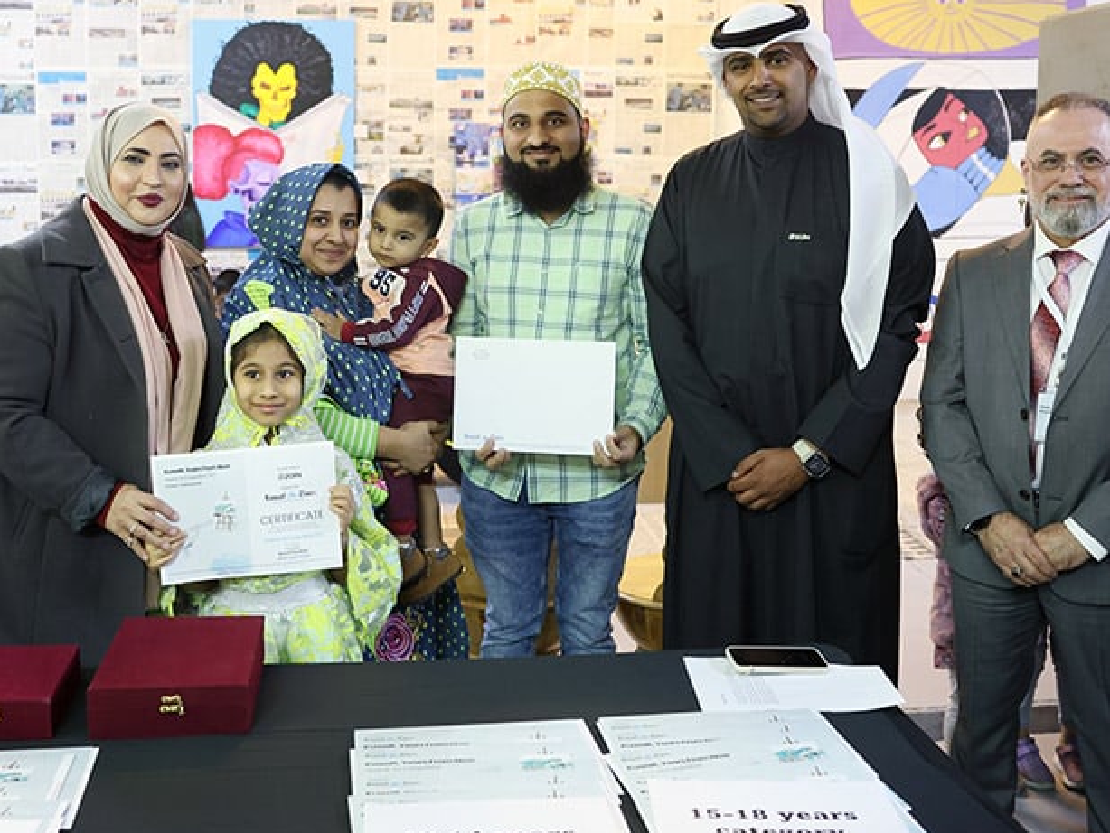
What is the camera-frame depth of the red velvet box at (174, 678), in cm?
148.0
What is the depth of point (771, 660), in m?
1.698
